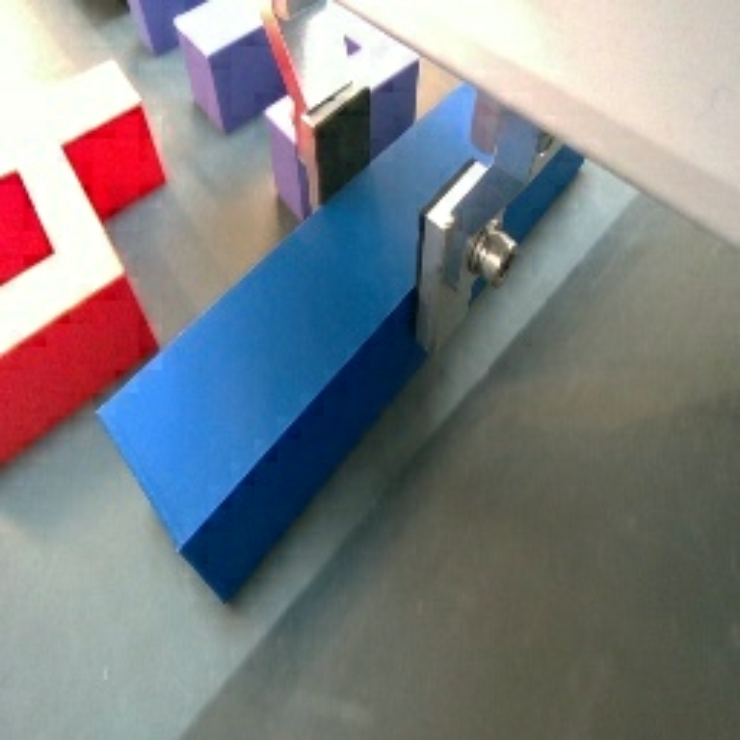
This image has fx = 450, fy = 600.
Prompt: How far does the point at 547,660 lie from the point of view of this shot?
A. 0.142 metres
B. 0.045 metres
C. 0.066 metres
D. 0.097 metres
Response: C

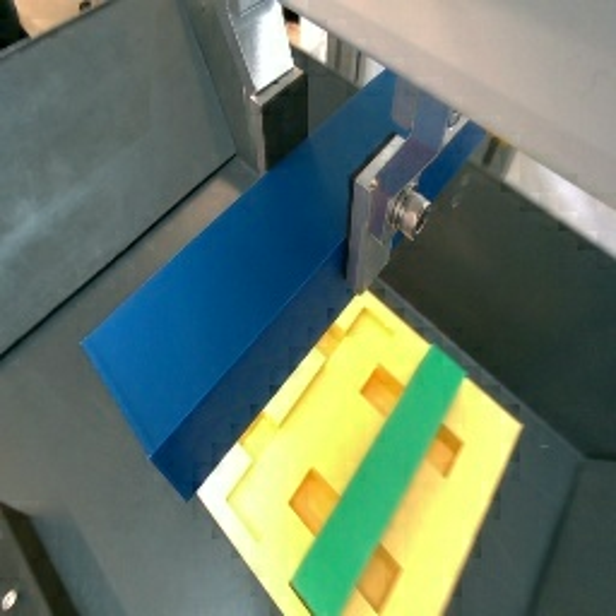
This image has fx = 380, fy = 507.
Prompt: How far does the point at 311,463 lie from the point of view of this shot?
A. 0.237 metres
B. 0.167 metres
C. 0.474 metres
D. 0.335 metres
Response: D

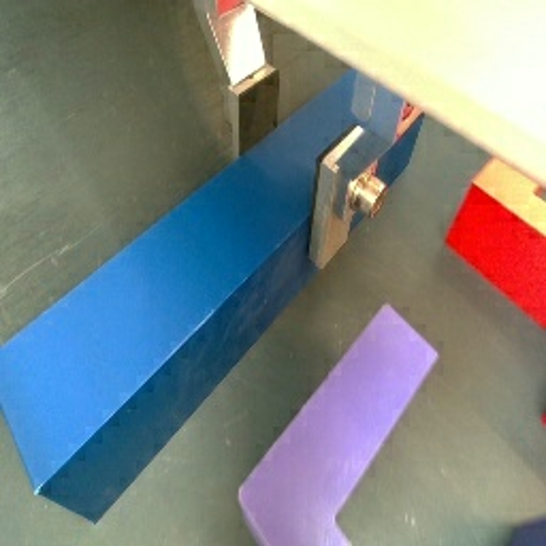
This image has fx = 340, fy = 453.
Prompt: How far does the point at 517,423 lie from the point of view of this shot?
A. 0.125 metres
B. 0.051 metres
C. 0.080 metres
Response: A

